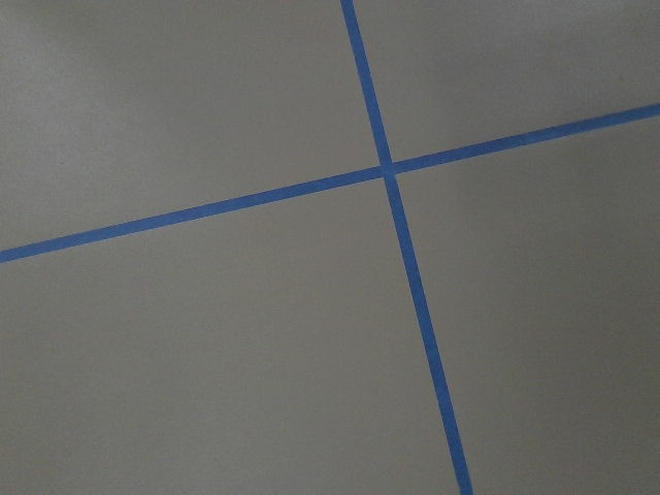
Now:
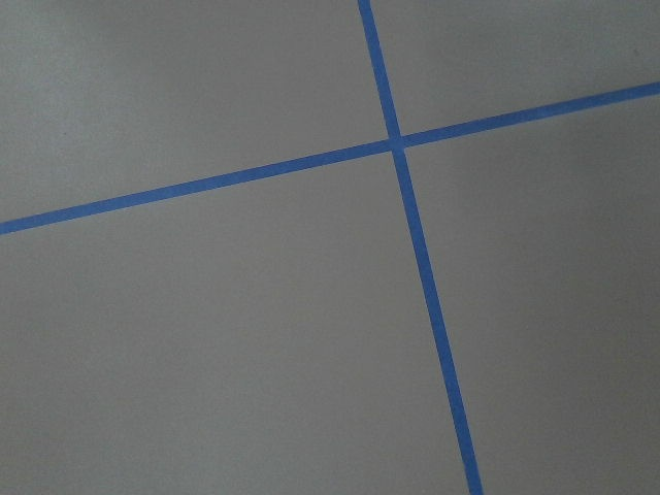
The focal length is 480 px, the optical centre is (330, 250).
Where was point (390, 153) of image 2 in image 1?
[382, 179]
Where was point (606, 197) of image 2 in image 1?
[595, 220]
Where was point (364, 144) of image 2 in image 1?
[357, 171]
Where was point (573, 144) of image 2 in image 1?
[561, 169]
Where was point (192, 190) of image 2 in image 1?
[188, 217]
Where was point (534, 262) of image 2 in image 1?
[525, 285]
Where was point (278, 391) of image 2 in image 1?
[275, 416]
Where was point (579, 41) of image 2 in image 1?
[565, 68]
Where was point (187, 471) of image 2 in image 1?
out of view
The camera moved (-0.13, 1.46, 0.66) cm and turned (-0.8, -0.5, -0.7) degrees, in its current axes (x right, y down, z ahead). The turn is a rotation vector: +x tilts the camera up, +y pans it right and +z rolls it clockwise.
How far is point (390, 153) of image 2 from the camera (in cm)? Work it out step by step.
Same point in image 1: (382, 179)
Lens distortion: small
Corrected for the turn = (382, 179) rotated by (0.8, 0.5, 0.7) degrees = (387, 173)
Shift in y = 173 - 153 = 20 px
Pixels from centre = 173 - 250 = -77 px
Depth = (focal length * move down - pixels from centre * move ahead) / shift = (480 * 1.46 - (-77) * 0.66) / 20 = (700.8 - (-50.82)) / 20 = 751.62 / 20 = 37.6 cm
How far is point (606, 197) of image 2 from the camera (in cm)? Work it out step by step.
Same point in image 1: (595, 220)
Lens distortion: small
Corrected for the turn = (595, 220) rotated by (0.8, 0.5, 0.7) degrees = (601, 216)
Shift in y = 216 - 197 = 19 px
Pixels from centre = 216 - 250 = -34 px
Depth = (focal length * move down - pixels from centre * move ahead) / shift = (480 * 1.46 - (-34) * 0.66) / 19 = (700.8 - (-22.44)) / 19 = 723.24 / 19 = 38.1 cm
